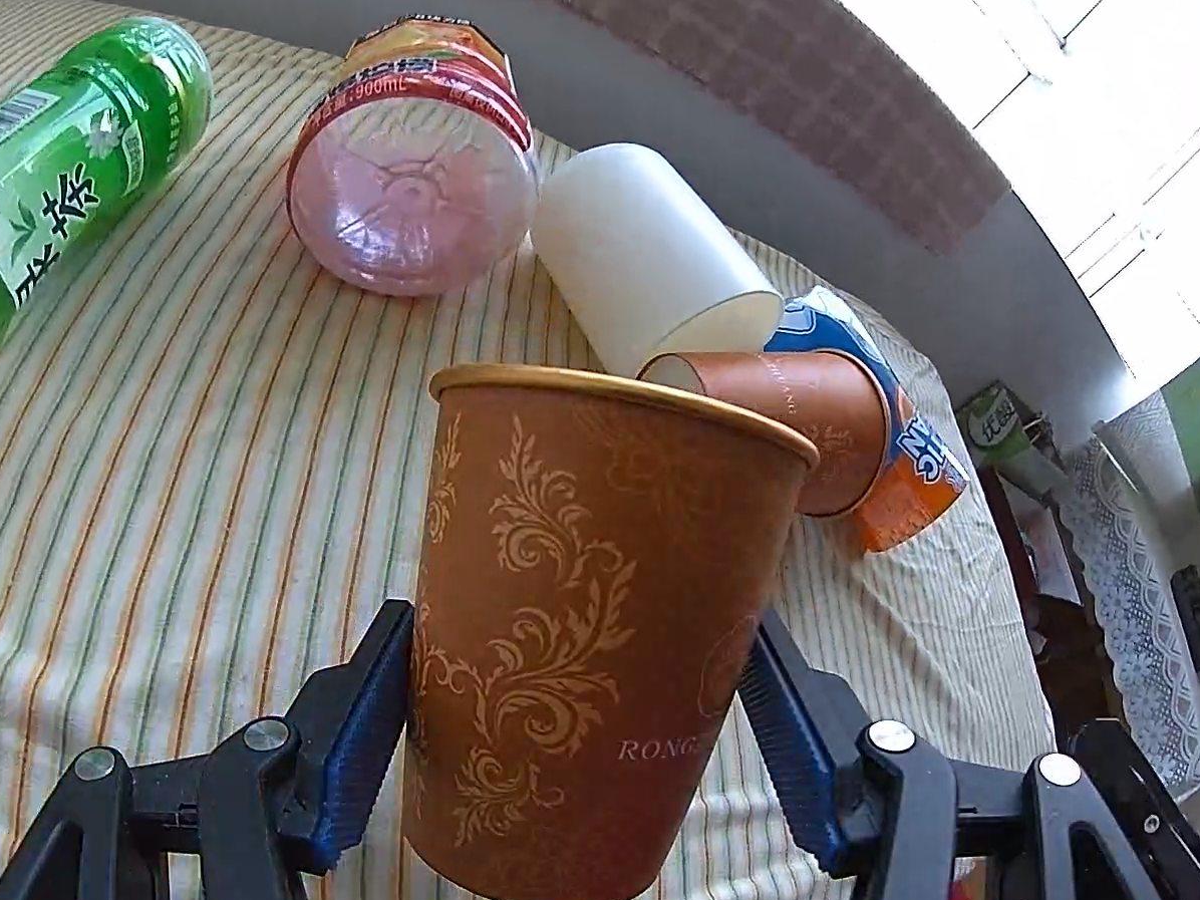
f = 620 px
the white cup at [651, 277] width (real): 67mm
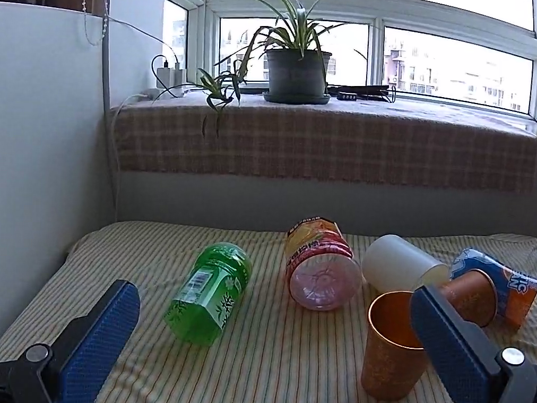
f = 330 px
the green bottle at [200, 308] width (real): 54mm
